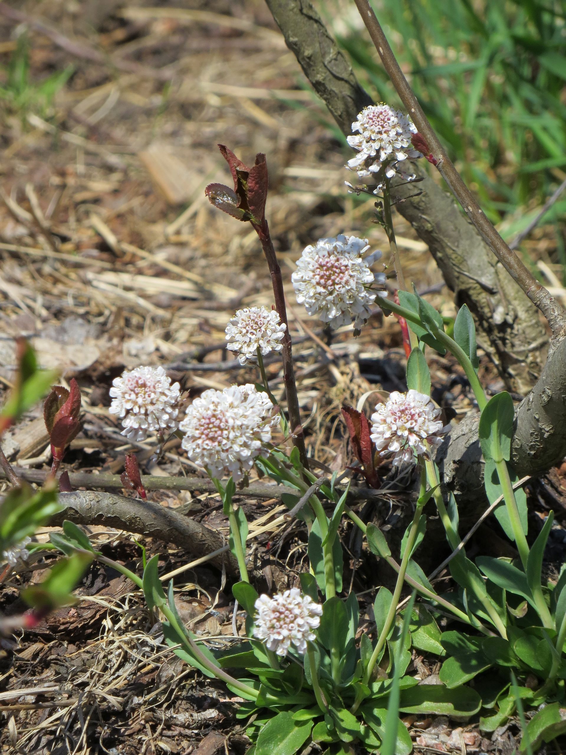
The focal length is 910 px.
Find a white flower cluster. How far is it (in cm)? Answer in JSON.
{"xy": [228, 429], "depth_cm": 22.7}
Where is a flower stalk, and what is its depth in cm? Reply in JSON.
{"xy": [395, 592], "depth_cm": 24.9}
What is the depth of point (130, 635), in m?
0.29
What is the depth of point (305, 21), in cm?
32.8
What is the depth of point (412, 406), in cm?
24.1
